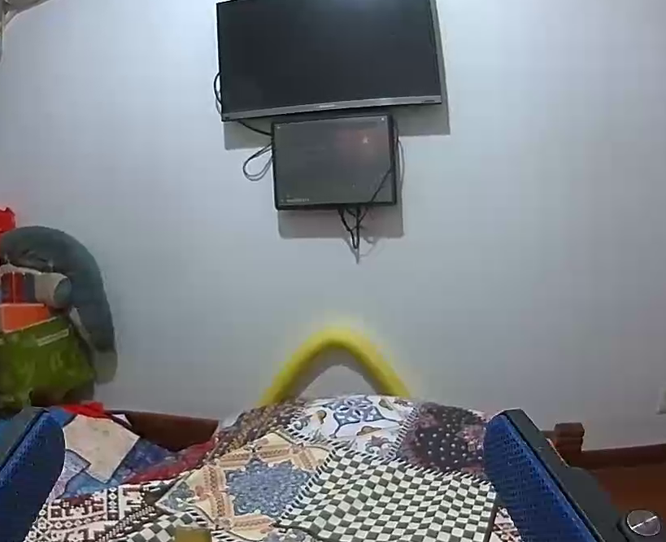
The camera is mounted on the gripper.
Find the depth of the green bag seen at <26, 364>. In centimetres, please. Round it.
148
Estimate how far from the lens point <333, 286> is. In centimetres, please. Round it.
167
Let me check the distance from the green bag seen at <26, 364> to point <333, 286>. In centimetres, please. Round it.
110
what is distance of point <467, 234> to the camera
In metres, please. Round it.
1.56
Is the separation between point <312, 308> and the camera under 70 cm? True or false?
False.
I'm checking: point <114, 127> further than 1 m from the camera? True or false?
True.
